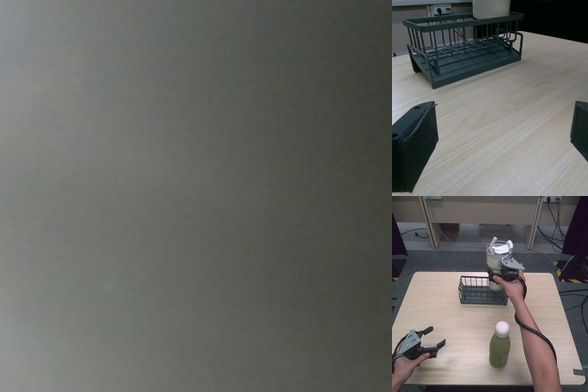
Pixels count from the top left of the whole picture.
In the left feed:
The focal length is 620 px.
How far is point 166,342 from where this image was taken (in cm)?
5.1

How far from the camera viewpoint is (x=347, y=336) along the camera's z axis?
2.05 inches

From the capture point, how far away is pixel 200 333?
5.1cm

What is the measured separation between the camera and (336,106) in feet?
0.150

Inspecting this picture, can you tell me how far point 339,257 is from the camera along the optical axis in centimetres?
4.9

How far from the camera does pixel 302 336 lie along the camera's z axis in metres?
0.051

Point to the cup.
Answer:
[140, 188]

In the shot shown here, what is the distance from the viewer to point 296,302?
0.050 meters

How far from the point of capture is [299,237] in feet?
0.158
